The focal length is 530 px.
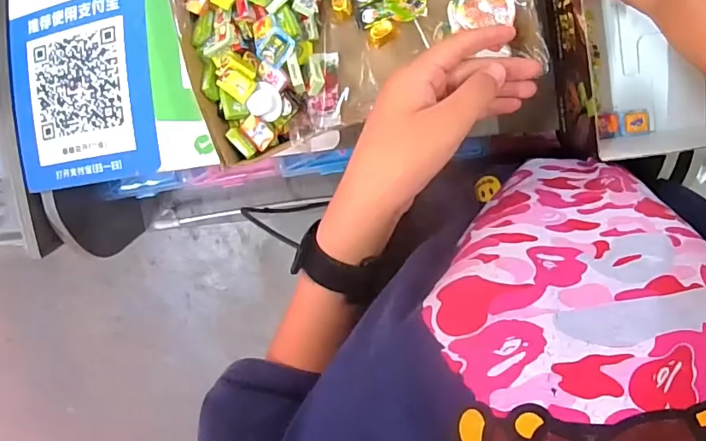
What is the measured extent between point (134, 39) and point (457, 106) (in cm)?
27.4

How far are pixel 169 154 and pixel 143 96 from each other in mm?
53

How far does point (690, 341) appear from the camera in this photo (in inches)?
6.73

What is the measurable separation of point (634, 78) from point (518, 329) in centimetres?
28.6

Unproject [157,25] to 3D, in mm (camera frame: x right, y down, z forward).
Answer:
(-162, -152, 382)

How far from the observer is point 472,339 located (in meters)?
0.20

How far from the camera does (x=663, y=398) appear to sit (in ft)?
0.52

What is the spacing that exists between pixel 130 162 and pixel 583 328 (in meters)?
0.37

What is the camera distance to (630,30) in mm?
363

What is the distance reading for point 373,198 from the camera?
288mm

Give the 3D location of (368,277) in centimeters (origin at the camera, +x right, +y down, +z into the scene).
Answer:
(0.9, 3.4, 31.5)

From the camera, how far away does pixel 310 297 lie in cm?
32.1

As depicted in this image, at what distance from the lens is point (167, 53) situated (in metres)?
0.39

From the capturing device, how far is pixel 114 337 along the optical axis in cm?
139.2

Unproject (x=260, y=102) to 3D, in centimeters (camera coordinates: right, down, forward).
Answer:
(-6.8, -8.3, 36.6)

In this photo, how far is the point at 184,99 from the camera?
1.310 ft
